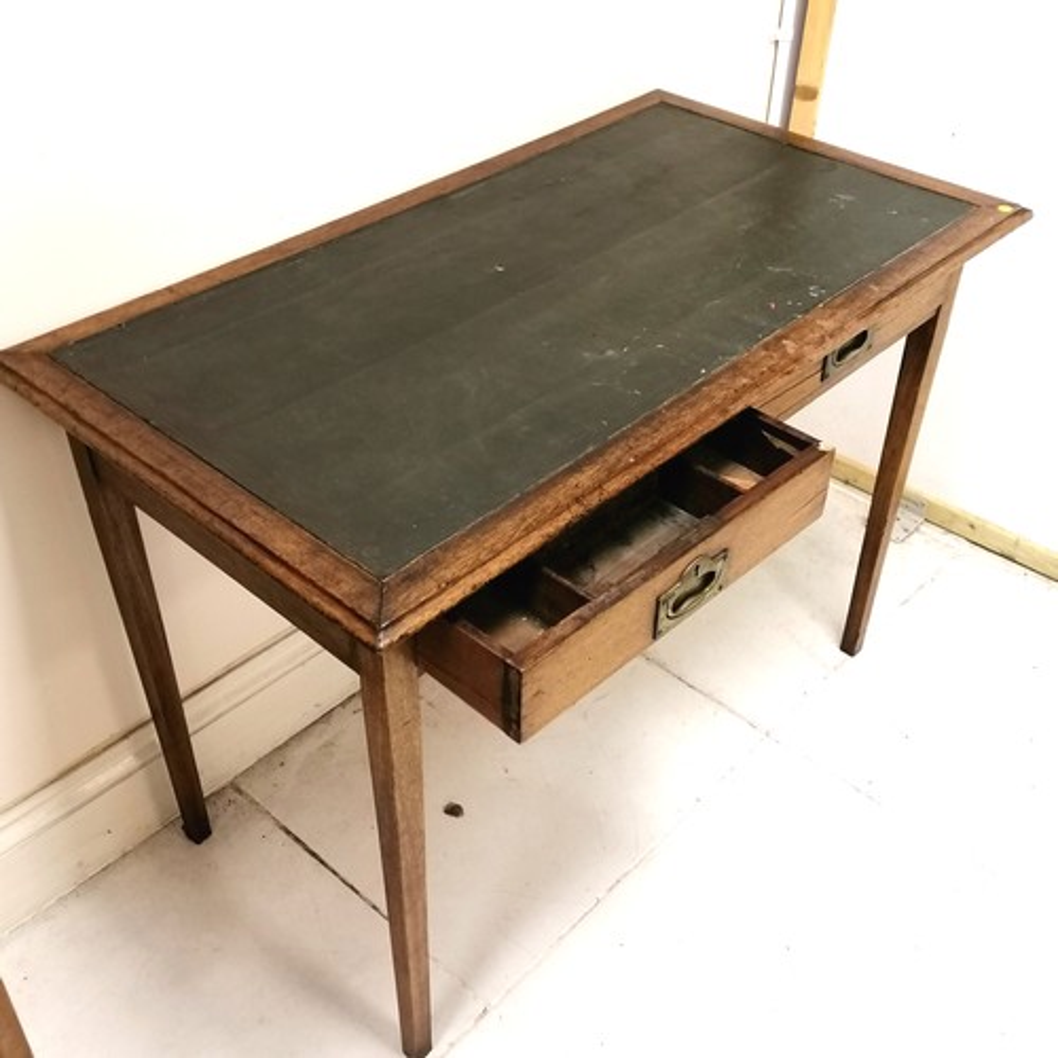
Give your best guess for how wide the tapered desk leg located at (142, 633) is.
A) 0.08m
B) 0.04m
B

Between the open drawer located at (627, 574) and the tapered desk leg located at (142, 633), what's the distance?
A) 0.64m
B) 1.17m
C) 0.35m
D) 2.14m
A

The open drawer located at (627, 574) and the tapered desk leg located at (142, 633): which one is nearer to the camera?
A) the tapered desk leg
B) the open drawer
B

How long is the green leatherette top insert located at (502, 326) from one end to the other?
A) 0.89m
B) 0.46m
A

